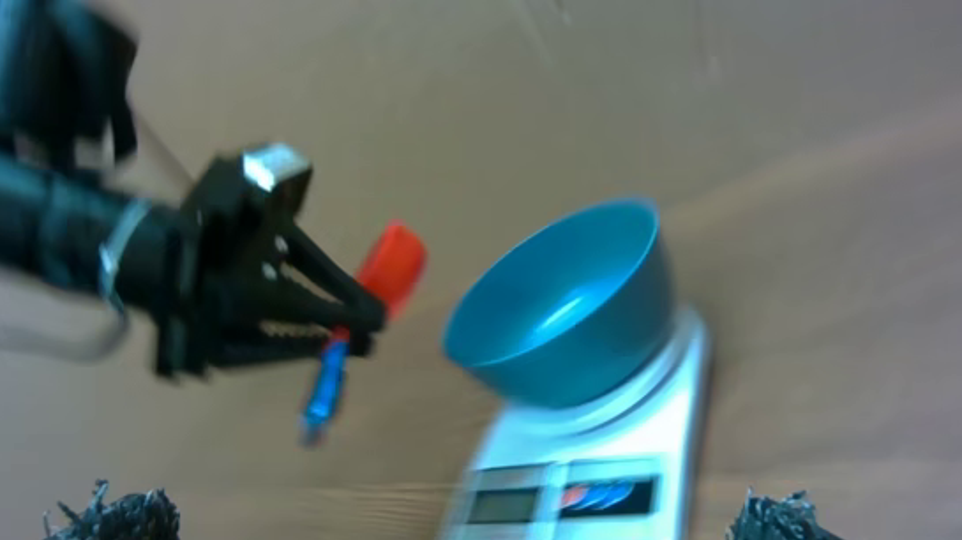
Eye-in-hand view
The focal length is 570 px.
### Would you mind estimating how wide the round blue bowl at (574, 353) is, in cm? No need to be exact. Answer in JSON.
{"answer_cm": 13}

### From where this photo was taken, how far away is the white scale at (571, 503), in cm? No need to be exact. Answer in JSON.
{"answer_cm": 33}

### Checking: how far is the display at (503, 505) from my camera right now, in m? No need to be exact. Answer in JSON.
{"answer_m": 0.36}

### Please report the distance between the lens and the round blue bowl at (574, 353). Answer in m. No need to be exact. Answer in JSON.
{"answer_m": 0.32}

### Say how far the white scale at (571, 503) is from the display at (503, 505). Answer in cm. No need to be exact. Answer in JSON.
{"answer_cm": 5}

